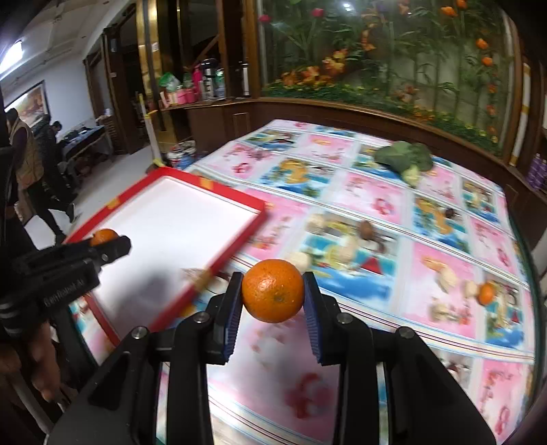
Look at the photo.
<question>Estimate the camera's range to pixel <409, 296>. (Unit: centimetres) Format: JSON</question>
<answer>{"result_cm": 19.5}</answer>
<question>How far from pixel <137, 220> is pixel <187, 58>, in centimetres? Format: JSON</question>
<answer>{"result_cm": 216.6}</answer>
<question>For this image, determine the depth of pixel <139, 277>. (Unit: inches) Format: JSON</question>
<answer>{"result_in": 8.8}</answer>
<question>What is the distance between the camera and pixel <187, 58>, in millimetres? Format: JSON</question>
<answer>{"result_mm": 1502}</answer>
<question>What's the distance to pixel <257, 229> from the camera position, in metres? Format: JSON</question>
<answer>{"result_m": 0.291}</answer>
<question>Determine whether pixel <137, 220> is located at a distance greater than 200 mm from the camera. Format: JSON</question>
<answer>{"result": true}</answer>
